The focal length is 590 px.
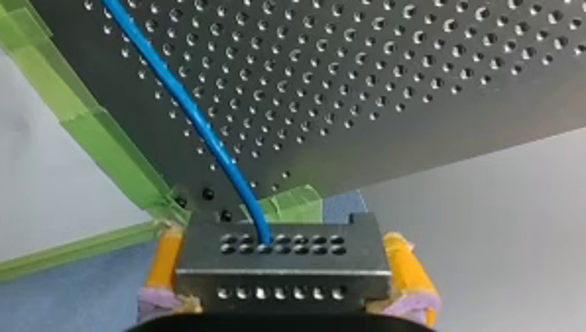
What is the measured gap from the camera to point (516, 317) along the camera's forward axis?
735 mm

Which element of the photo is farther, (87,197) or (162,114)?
(87,197)

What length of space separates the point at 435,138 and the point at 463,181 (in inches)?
6.80

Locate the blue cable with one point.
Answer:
(152, 59)

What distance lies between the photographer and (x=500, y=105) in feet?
1.39

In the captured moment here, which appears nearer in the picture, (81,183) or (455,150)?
(455,150)

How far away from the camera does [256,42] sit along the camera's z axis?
408mm

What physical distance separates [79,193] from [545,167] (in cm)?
43.5

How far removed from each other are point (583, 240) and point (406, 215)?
0.18 m

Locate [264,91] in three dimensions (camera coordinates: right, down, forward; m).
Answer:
(-0.021, -0.055, 0.431)

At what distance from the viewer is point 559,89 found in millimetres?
413

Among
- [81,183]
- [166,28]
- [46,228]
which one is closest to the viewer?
[166,28]

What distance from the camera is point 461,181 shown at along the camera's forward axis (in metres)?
0.61

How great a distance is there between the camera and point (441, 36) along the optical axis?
0.39 metres

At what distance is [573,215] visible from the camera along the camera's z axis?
0.60 m

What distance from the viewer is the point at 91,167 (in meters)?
0.50

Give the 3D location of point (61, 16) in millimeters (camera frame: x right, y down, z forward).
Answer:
(-158, -102, 400)
